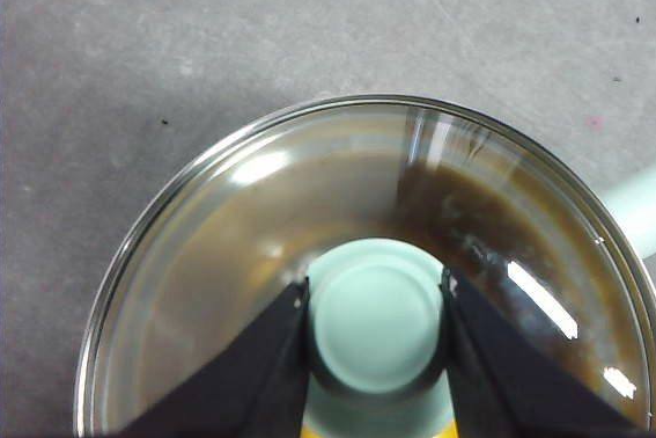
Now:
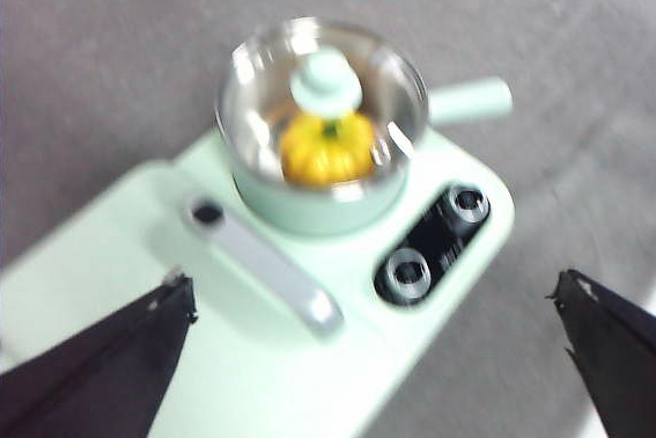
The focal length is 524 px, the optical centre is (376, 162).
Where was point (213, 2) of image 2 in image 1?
[98, 30]
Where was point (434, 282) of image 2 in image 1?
out of view
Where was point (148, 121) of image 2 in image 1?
[20, 298]
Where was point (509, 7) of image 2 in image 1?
out of view
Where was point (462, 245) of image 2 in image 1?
out of view
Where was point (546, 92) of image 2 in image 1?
out of view
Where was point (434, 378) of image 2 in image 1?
out of view
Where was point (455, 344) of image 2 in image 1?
out of view
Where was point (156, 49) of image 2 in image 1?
[12, 145]
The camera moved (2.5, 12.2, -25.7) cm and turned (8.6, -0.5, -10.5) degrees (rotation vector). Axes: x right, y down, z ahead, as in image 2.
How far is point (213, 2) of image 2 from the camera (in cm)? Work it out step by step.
In image 1: (98, 30)
Lens distortion: small
With the camera's turn undone = (98, 30) rotated by (-8.6, 0.5, 10.5) degrees = (133, 65)
Disparity in x = 133 - 213 = -80 px
Pixels from centre = 133 - 376 = -243 px
Depth = (focal length * move right - pixels from centre * move ahead) / disparity = (524 * 2.5 - (-243) * (-25.7)) / (-80) = (1310 - 6245.1) / (-80) = -4935.1 / (-80) = 61.7 cm
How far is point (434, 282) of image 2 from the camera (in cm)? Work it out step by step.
In image 1: out of view, so can't triangulate
Estimated depth: about 42.4 cm
